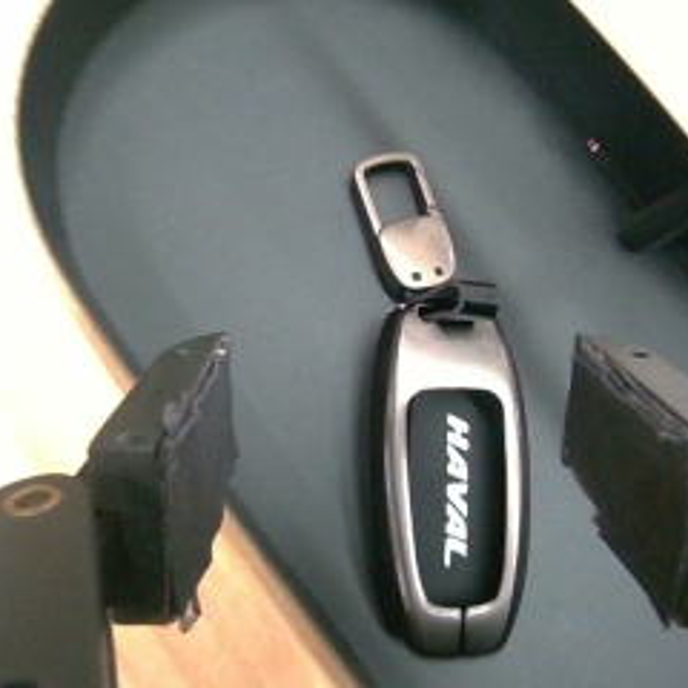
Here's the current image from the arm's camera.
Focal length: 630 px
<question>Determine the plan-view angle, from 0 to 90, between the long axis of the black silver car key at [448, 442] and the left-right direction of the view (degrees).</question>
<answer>approximately 90 degrees</answer>
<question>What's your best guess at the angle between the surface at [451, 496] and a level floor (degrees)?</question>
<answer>approximately 5 degrees</answer>
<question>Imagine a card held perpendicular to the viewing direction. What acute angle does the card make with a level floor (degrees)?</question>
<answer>approximately 14 degrees</answer>
